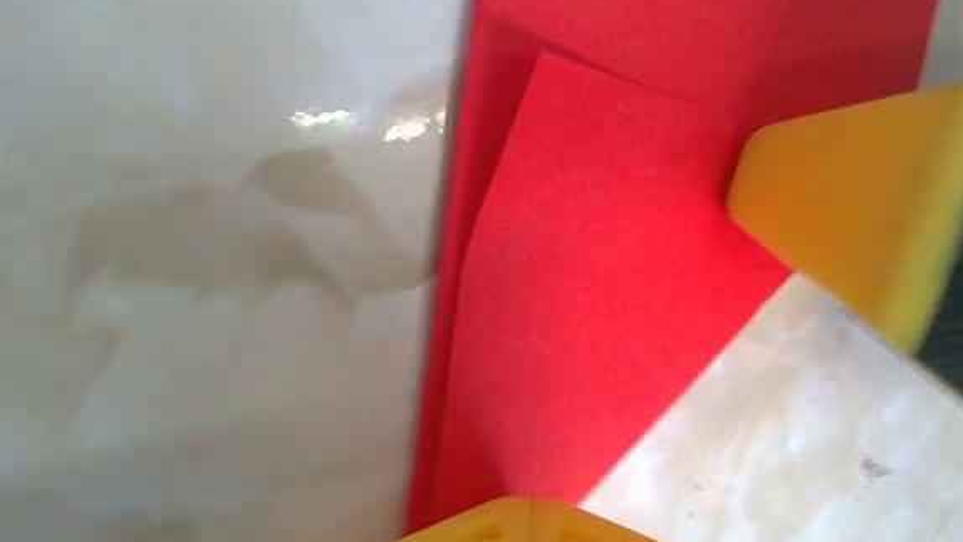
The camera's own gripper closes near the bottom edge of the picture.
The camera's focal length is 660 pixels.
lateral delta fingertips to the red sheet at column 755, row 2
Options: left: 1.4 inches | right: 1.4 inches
right: 1.4 inches
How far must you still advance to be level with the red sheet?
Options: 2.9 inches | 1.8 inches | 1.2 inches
1.8 inches
